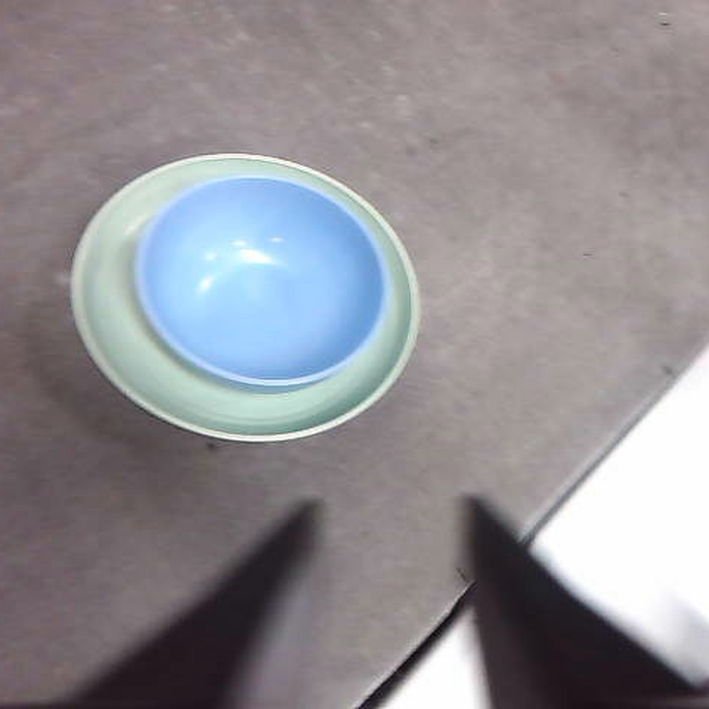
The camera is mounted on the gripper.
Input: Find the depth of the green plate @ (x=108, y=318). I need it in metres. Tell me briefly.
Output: In this image, the depth of the green plate @ (x=108, y=318) is roughly 0.381 m.
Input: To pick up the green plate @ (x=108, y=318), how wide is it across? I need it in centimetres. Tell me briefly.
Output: The real-world width of the green plate @ (x=108, y=318) is close to 20.2 cm.
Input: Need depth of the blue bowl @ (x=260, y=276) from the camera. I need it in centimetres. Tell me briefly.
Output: Along the camera's viewing axis, the blue bowl @ (x=260, y=276) is 42.5 cm out.
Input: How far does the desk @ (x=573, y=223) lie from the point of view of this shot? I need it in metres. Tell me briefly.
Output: The z-distance from the camera to the desk @ (x=573, y=223) is 0.522 m.
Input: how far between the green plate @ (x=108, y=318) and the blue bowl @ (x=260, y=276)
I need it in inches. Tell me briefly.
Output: Between the green plate @ (x=108, y=318) and the blue bowl @ (x=260, y=276), the distance is 3.7 in.
